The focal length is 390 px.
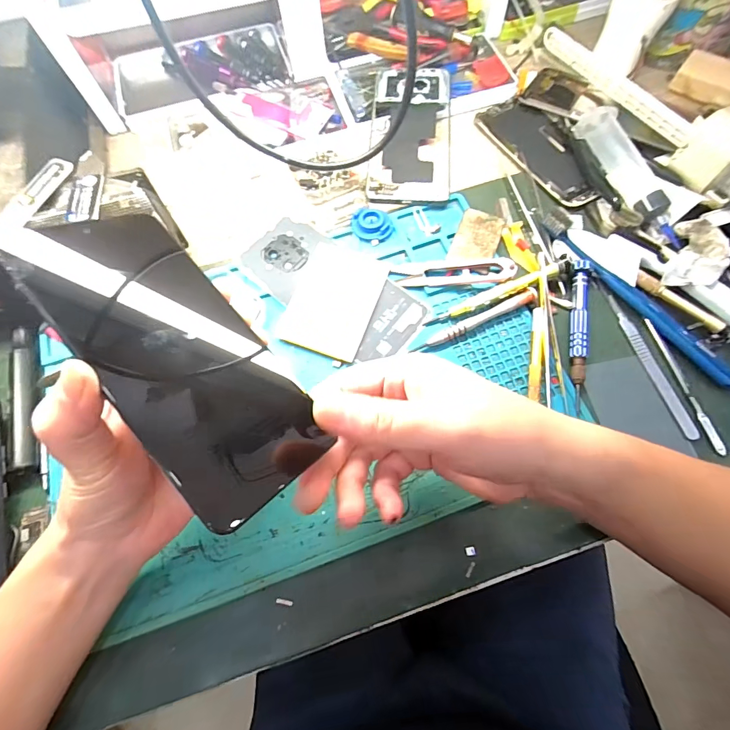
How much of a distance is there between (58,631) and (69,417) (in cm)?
13.1

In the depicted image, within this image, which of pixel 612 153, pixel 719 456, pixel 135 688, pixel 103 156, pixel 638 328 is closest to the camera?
pixel 135 688

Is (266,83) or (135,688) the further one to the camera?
(266,83)

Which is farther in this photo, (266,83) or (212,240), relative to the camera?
(266,83)

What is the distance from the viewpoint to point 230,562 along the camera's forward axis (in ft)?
0.85

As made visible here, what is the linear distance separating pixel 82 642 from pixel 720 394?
1.441 feet

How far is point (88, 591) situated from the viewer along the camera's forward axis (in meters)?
0.21

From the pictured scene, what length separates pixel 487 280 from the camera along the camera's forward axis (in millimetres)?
318

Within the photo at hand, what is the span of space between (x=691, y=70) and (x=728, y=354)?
301mm

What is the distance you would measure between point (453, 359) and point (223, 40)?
44.8cm

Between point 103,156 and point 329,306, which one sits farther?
point 103,156

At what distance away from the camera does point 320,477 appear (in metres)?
0.19

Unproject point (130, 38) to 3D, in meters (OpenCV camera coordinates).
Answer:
(-0.260, -0.362, 0.436)

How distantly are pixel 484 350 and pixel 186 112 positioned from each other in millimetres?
382

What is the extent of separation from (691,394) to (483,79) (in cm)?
36.1

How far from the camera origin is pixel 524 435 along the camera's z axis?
0.17 m

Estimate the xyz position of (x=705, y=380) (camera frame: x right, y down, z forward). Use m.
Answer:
(0.250, 0.011, 0.289)

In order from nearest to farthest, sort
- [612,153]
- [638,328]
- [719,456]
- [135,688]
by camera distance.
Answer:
[135,688], [719,456], [638,328], [612,153]

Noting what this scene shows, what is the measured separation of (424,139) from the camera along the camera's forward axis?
1.260 ft

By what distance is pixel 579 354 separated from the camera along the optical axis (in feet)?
0.95

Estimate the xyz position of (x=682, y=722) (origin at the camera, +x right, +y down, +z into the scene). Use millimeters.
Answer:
(654, 736, 809)

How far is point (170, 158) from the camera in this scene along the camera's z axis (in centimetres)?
39.8

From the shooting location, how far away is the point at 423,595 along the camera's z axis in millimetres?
248
